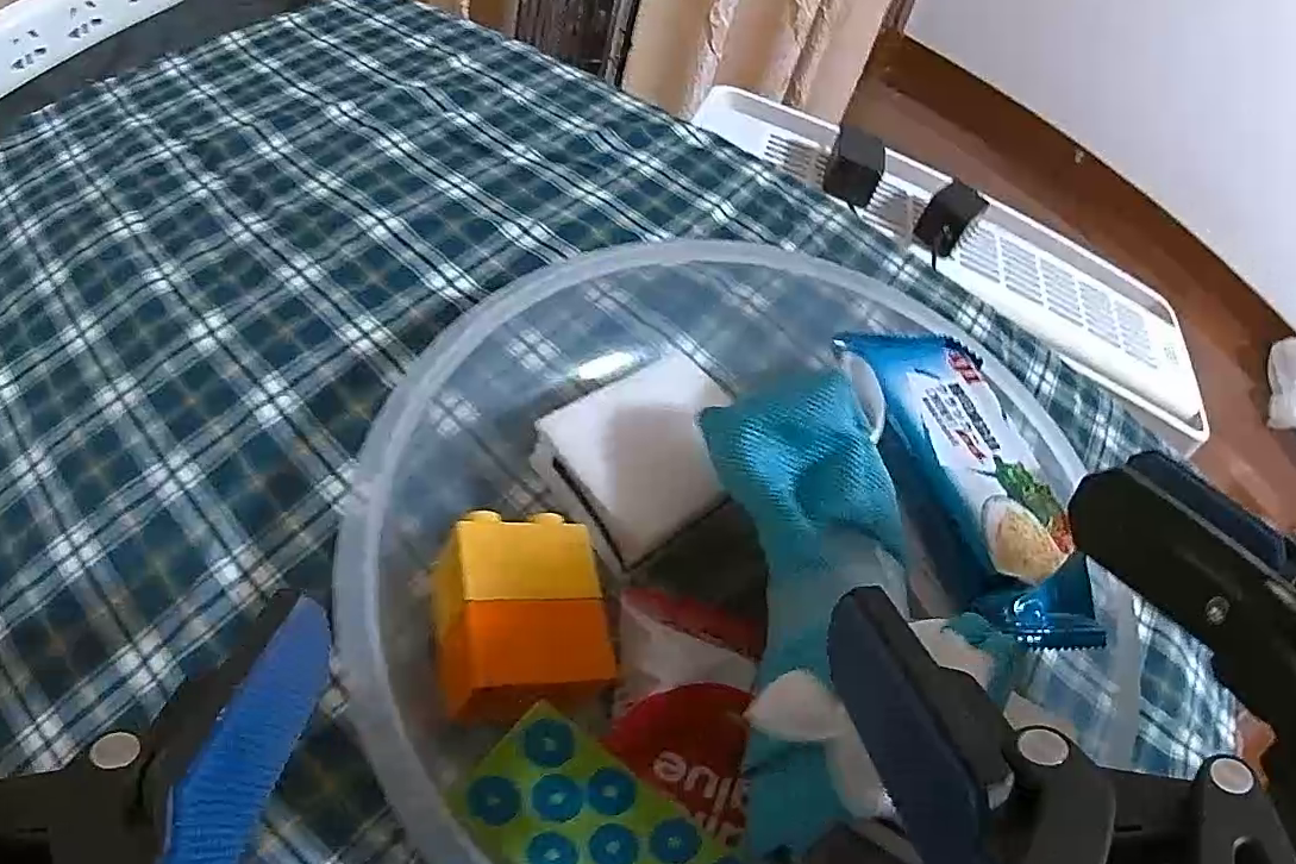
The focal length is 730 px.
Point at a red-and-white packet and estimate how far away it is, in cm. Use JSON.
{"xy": [687, 739], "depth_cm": 14.7}
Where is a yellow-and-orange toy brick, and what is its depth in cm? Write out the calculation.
Position in the image: (520, 608)
Opposite edges: (431, 623), (605, 595)
Apparent span = sqrt((605 - 431)^2 + (623 - 595)^2) = 176 px
Actual span ≈ 3.9 cm
Distance = focal length * actual span / apparent span = 730 * 3.9 / 176 = 16.2 cm
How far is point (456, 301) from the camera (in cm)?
24.4
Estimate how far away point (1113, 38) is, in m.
1.656
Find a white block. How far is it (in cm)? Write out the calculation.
Position in the image: (639, 448)
Opposite edges: (593, 390), (693, 519)
Apparent span = sqrt((693 - 593)^2 + (519 - 390)^2) = 163 px
Actual span ≈ 4.3 cm
Distance = focal length * actual span / apparent span = 730 * 4.3 / 163 = 19.3 cm
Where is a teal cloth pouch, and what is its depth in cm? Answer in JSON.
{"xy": [806, 513], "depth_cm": 15.7}
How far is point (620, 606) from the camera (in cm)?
16.3
